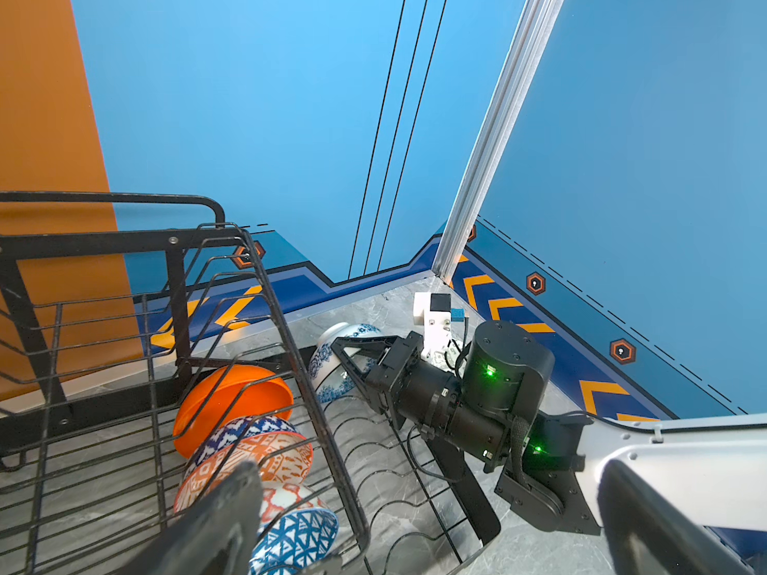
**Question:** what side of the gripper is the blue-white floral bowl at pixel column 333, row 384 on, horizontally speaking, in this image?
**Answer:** left

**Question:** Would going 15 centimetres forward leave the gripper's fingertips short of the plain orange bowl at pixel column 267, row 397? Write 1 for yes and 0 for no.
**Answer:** 1

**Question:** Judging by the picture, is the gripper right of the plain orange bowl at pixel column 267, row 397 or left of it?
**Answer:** right

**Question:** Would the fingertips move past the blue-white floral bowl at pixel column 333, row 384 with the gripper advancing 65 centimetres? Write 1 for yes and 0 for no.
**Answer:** 1

